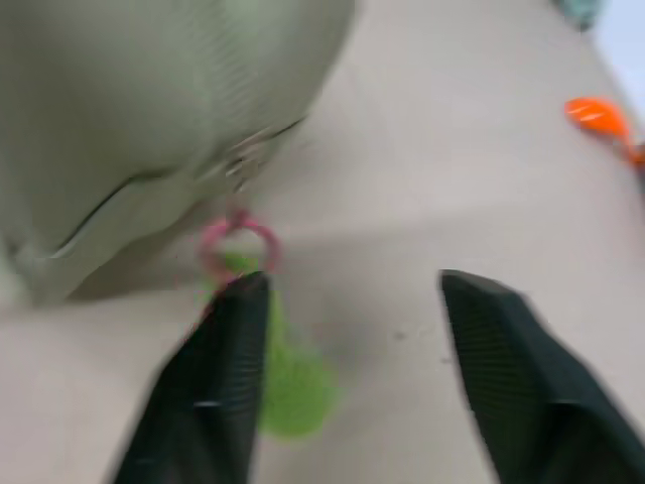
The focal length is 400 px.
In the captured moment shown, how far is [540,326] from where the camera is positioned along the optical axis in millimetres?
70

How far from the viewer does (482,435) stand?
77mm

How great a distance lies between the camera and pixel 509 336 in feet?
0.23

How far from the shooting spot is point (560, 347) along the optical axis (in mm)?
66

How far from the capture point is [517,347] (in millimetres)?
67

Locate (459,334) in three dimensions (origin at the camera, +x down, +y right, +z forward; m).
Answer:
(0.021, 0.032, 0.091)

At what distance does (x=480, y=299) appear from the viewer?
80 millimetres

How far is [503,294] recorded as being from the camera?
0.08 metres

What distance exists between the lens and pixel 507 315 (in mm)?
72

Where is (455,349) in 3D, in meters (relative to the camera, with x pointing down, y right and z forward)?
(0.025, 0.032, 0.093)

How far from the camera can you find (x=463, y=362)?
8.8 cm
